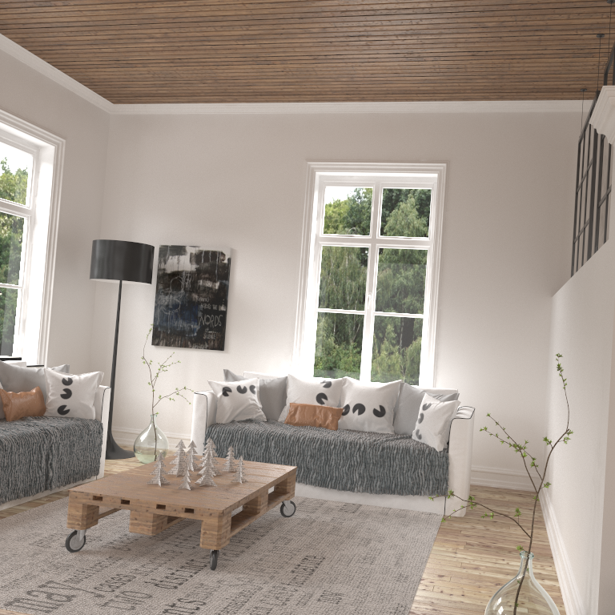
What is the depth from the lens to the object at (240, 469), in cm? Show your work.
Edge pixels: (240, 456), (244, 482)
Actual size across the line of sight ≈ 14.5 cm
Size in the image = √((244 − 240)² + (482 − 456)²) = 26 px
Focal length ≈ 710 px
Depth = focal length × actual size ÷ size in the image = 710 × 14.5 ÷ 26 = 396.0 cm
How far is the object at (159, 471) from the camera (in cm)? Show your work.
Edge pixels: (164, 452), (153, 484)
Actual size across the line of sight ≈ 17.1 cm
Size in the image = √((164 − 153)² + (484 − 452)²) = 34 px
Depth = focal length × actual size ÷ size in the image = 710 × 17.1 ÷ 34 = 357.1 cm
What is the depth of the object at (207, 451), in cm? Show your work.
Edge pixels: (209, 437), (200, 469)
Actual size across the line of sight ≈ 19.2 cm
Size in the image = √((209 − 200)² + (469 − 437)²) = 33 px
Depth = focal length × actual size ÷ size in the image = 710 × 19.2 ÷ 33 = 413.1 cm
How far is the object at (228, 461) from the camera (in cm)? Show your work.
Edge pixels: (232, 446), (222, 472)
Actual size across the line of sight ≈ 15.7 cm
Size in the image = √((232 − 222)² + (472 − 446)²) = 28 px
Depth = focal length × actual size ÷ size in the image = 710 × 15.7 ÷ 28 = 398.1 cm
